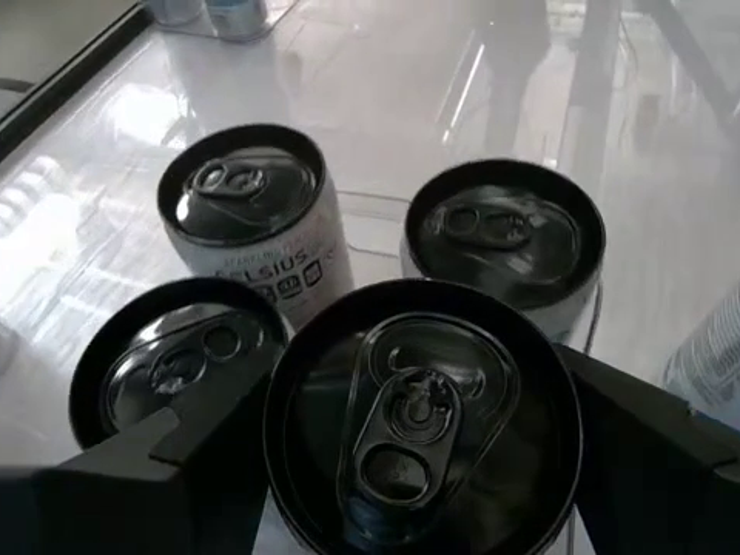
**Question:** Of the two, the spot at pixel (196,122) and the spot at pixel (665,313), which one is farther back?
**Answer:** spot at pixel (196,122)

**Question:** camera to the spot at pixel (395,521) distance pls
Report lengths in centimeters.
**Answer:** 8

**Question:** So how far away from us is the spot at pixel (94,131) in this picture? Report lengths in centimeters.
**Answer:** 45

**Question:** please estimate depth for the spot at pixel (11,322)
Report lengths in centimeters.
**Answer:** 34

